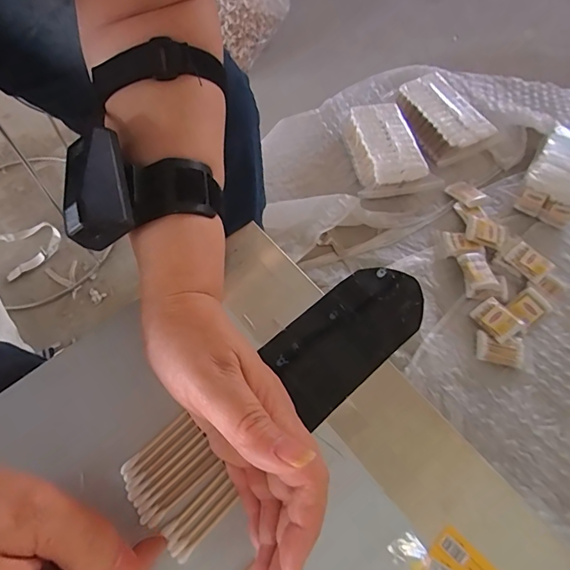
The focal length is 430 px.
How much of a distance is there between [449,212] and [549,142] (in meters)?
0.26

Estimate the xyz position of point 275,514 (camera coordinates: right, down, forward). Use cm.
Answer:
(-0.6, 11.8, 23.0)

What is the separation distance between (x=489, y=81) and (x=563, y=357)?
692 mm

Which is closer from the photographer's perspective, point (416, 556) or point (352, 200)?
point (416, 556)

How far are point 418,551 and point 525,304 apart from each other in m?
0.67

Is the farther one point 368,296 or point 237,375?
point 368,296

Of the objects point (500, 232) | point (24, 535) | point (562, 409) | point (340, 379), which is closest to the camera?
point (24, 535)

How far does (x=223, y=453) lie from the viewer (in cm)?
24.7

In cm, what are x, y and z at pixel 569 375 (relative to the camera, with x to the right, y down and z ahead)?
(49.0, 15.4, 77.9)

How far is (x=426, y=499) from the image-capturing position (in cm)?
26.2

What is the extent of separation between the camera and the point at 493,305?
799 mm

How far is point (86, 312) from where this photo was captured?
0.76 m

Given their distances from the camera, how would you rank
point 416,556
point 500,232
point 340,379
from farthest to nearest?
point 500,232
point 340,379
point 416,556

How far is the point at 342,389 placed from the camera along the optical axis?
0.29 metres

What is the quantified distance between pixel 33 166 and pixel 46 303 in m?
0.30

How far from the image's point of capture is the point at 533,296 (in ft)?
2.63

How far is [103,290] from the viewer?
0.78 meters

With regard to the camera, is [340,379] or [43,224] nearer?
[340,379]

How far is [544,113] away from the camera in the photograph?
102.4cm

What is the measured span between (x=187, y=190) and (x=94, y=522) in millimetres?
172

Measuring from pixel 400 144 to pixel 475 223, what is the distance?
0.22 m

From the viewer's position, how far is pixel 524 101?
106.8 cm

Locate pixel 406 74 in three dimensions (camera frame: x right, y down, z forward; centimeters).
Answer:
(29.2, -50.7, 101.8)
